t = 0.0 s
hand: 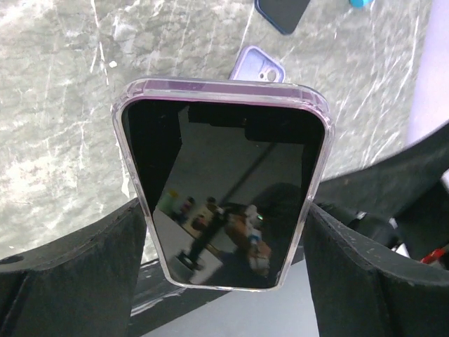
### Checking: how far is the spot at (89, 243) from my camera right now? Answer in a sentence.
Along the camera's viewing axis, the spot at (89, 243) is 3.6 in out.

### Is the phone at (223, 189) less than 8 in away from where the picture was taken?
Yes.

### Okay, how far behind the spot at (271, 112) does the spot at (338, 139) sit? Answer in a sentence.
Seen from the camera, the spot at (338, 139) lies further off than the spot at (271, 112) by about 17.5 in.

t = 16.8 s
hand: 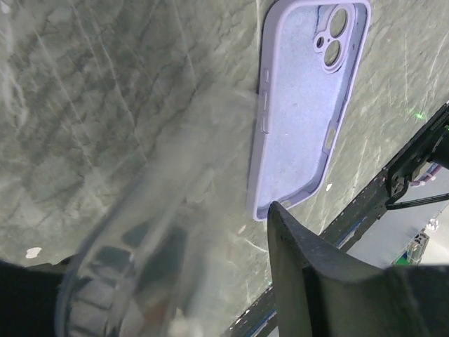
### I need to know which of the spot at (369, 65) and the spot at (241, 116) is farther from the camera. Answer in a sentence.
Out of the spot at (369, 65) and the spot at (241, 116), the one further from the camera is the spot at (369, 65).

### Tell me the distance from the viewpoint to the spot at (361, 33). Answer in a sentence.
The spot at (361, 33) appears at a camera distance of 7.6 in.

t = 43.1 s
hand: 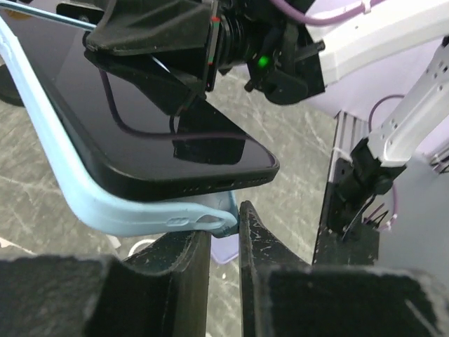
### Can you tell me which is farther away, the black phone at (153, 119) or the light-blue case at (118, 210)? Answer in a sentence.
Measured from the camera, the farther of the black phone at (153, 119) and the light-blue case at (118, 210) is the black phone.

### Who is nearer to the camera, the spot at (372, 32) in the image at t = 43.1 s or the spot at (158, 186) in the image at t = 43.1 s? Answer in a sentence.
Weighing the spot at (372, 32) in the image at t = 43.1 s against the spot at (158, 186) in the image at t = 43.1 s for camera distance, the nearer is the spot at (158, 186) in the image at t = 43.1 s.

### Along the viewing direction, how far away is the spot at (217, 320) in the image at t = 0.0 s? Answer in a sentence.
The spot at (217, 320) in the image at t = 0.0 s has a depth from the camera of 20.6 in.

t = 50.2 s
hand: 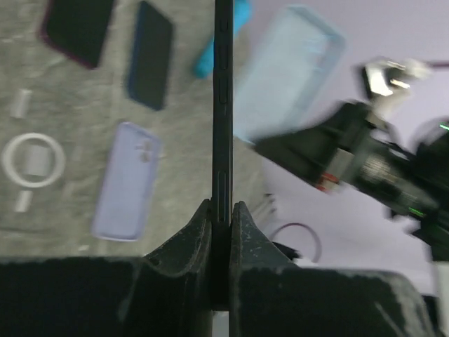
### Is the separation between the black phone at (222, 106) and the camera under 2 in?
No.

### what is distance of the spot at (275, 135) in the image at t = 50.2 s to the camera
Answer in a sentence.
Looking through the camera, the spot at (275, 135) in the image at t = 50.2 s is about 12.6 in away.

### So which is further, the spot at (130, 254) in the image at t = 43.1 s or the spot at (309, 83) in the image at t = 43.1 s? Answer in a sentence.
Out of the spot at (130, 254) in the image at t = 43.1 s and the spot at (309, 83) in the image at t = 43.1 s, the one further from the camera is the spot at (130, 254) in the image at t = 43.1 s.

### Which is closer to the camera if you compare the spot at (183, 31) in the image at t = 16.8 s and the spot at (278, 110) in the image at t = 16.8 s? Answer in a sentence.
Of the spot at (183, 31) in the image at t = 16.8 s and the spot at (278, 110) in the image at t = 16.8 s, nearest the camera position is the spot at (183, 31) in the image at t = 16.8 s.

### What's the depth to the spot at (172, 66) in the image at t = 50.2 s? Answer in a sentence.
The z-distance from the camera to the spot at (172, 66) in the image at t = 50.2 s is 19.4 in.

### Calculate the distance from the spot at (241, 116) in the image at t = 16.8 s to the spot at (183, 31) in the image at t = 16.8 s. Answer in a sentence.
The vector from the spot at (241, 116) in the image at t = 16.8 s to the spot at (183, 31) in the image at t = 16.8 s has a length of 2.4 in.

